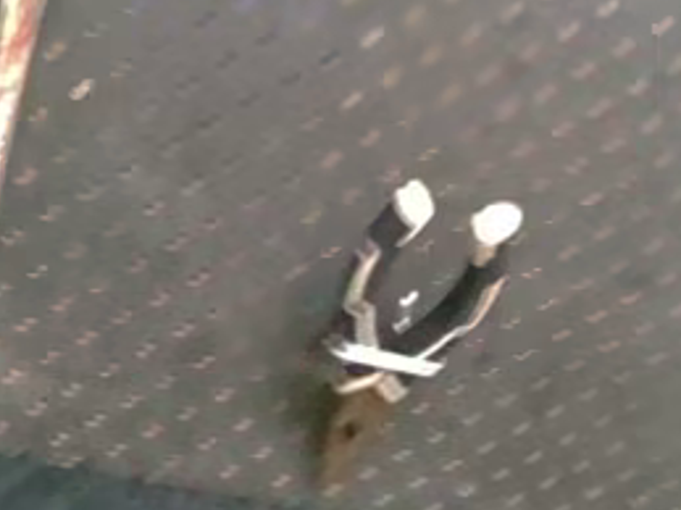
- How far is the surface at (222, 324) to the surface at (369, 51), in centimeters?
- 13.1 centimeters
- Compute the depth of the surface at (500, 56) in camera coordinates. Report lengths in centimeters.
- 33.7 centimeters
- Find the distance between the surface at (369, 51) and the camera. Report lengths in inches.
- 12.9 inches
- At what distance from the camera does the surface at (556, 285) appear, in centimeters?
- 38.7 centimeters
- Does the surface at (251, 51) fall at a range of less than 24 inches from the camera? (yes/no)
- yes
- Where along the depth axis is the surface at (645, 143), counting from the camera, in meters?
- 0.363 meters
